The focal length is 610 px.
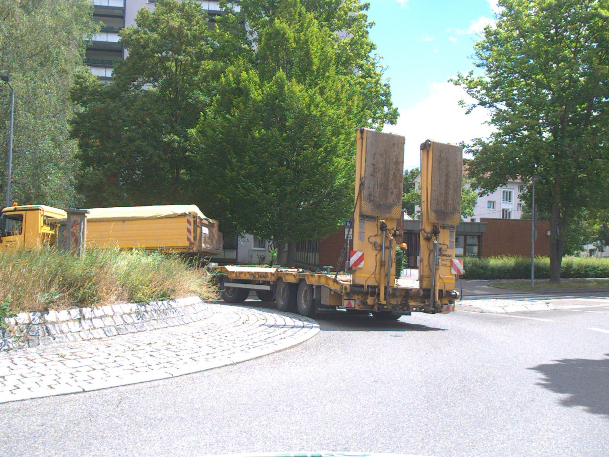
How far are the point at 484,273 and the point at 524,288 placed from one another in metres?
7.19

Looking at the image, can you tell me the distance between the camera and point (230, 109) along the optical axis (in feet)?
80.6

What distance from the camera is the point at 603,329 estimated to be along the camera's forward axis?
13.1m

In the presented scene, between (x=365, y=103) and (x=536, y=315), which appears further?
(x=365, y=103)

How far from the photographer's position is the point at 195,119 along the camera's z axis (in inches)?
1082

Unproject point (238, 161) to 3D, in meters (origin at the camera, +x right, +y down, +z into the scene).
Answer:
(-2.57, -2.47, 23.66)

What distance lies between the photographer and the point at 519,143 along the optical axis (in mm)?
29913

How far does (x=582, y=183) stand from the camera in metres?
30.6

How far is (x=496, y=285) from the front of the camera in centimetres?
3033

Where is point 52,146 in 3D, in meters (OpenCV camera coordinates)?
(-12.79, -3.98, 30.89)

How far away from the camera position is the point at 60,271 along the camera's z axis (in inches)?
311

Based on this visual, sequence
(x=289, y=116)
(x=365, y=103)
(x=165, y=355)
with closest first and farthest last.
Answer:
(x=165, y=355) → (x=289, y=116) → (x=365, y=103)

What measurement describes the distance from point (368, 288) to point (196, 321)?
3.14 m

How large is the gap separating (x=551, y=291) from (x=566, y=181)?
680cm

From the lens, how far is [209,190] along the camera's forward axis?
83.3 feet

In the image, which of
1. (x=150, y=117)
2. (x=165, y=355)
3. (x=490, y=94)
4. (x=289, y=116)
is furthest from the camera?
(x=490, y=94)

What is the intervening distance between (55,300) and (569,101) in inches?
1040

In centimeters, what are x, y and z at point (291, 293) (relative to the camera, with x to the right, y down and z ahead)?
(-30, 143, 1419)

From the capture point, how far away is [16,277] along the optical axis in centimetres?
771

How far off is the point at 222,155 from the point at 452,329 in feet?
50.6

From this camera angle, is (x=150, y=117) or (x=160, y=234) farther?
(x=150, y=117)

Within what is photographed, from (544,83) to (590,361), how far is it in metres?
25.4

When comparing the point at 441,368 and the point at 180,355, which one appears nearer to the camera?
the point at 180,355
